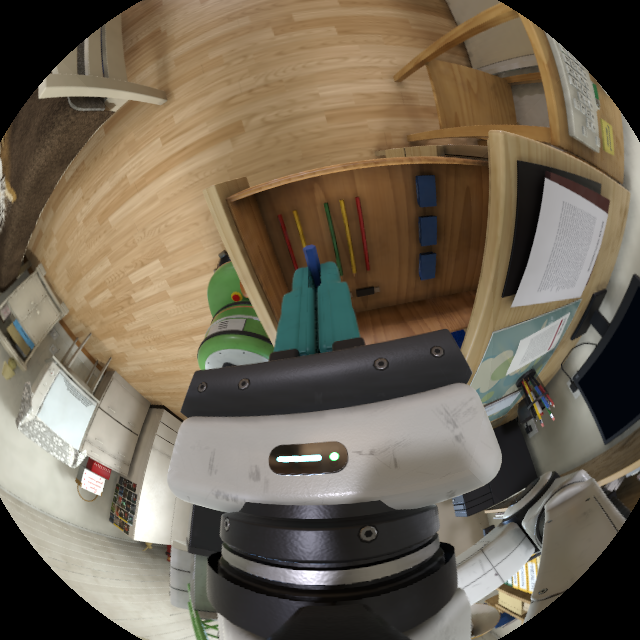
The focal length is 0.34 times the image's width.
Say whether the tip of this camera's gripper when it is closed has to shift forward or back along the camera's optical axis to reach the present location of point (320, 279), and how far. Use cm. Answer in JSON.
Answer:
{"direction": "back", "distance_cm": 2.2}

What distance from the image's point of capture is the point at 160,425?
185.0 cm

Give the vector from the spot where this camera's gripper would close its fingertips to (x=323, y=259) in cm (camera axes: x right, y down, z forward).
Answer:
(0.7, -9.2, 26.9)

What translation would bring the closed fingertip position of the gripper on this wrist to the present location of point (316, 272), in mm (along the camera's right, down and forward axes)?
(-2, -4, -13)

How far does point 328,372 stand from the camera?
0.063 metres

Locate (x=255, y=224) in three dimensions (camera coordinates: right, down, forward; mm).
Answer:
(-103, -153, 320)

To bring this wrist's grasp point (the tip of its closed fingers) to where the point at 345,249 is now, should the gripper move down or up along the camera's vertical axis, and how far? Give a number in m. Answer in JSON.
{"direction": "up", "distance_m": 0.109}

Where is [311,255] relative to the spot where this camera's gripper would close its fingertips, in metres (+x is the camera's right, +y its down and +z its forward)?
(-0.005, -0.013, -0.021)

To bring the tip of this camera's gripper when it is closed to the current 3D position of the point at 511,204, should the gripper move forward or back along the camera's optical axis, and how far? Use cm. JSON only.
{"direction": "forward", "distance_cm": 2.4}

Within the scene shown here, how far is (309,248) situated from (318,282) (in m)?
0.024

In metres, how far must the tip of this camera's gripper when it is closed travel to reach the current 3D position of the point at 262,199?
0.281

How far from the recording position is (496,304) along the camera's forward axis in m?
0.278

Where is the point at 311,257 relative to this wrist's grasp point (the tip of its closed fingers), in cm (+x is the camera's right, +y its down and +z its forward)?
(-0.5, -1.2, -2.0)

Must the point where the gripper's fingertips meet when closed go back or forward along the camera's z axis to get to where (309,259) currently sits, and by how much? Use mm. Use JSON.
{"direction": "back", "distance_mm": 19}

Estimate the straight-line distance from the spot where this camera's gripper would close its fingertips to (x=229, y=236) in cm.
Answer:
17.7

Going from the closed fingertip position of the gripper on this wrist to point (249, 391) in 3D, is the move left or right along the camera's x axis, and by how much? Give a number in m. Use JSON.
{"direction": "left", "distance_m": 0.021}

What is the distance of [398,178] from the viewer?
31.6cm

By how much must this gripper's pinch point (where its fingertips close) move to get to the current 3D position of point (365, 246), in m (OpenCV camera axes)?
(0.087, -0.113, 0.245)
